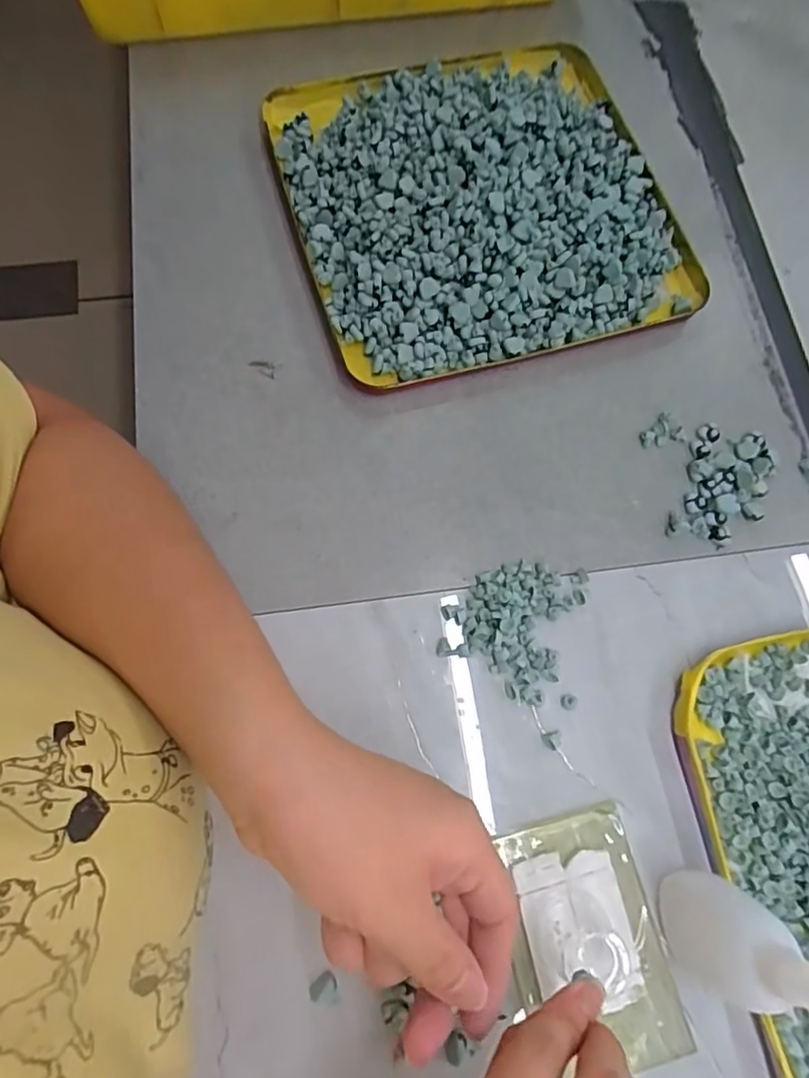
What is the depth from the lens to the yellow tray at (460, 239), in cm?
38.5
